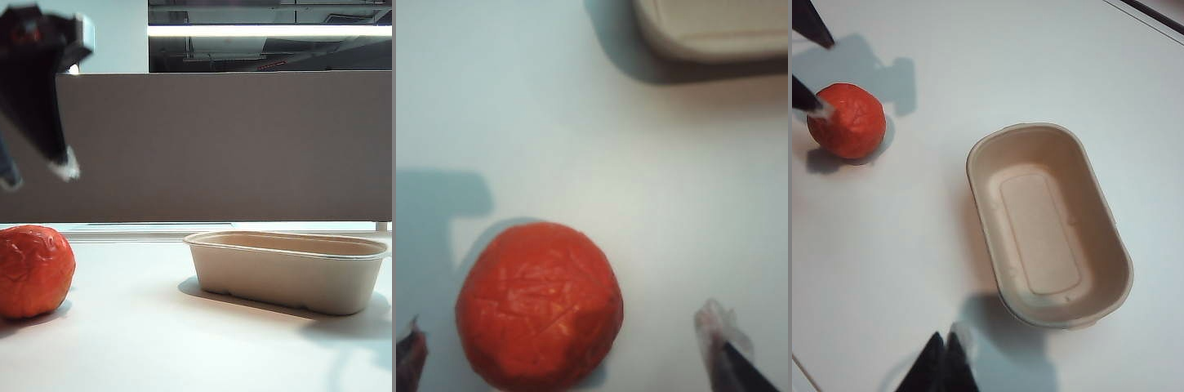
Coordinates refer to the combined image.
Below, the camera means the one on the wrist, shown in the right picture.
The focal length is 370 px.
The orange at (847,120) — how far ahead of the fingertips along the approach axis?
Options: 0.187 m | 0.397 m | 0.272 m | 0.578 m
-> 0.272 m
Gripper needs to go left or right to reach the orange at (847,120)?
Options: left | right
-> left
